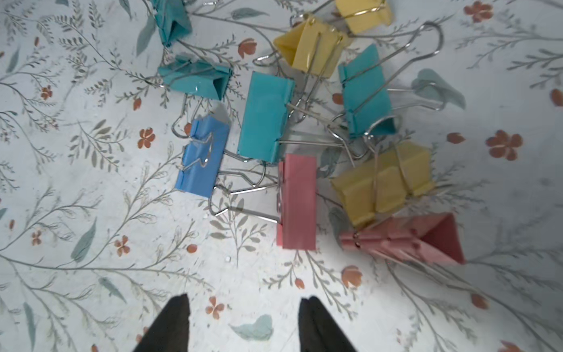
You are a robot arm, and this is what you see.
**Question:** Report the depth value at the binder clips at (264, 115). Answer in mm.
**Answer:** About 173 millimetres.

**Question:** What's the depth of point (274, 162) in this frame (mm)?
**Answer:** About 178 millimetres.

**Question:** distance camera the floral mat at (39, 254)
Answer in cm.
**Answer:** About 20.8 centimetres.

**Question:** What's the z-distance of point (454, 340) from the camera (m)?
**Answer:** About 0.161 metres.

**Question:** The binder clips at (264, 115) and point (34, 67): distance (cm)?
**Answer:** About 26.4 centimetres.

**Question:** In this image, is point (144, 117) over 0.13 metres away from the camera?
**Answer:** Yes.

